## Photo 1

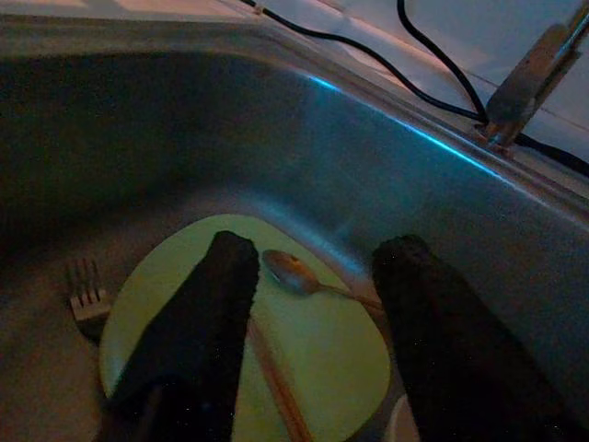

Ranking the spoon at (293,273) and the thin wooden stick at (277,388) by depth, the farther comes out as the spoon.
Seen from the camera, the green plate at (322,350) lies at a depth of 30 cm.
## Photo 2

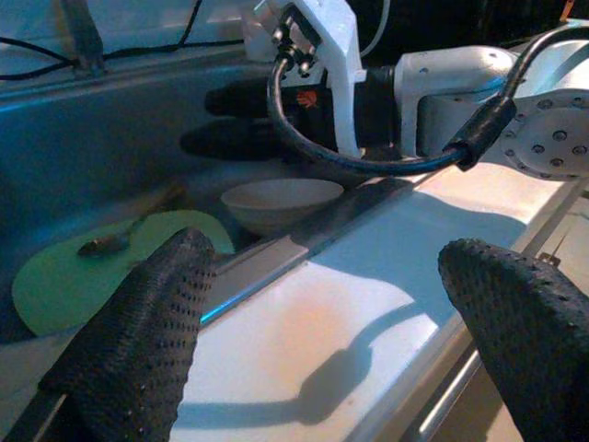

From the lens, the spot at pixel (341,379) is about 14 cm away.
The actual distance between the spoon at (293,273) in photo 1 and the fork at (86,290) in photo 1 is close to 17 cm.
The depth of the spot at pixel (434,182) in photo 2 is 26 cm.
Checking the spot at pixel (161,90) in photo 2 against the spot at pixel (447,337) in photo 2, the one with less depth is the spot at pixel (447,337) in photo 2.
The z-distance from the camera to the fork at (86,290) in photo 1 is 29 cm.
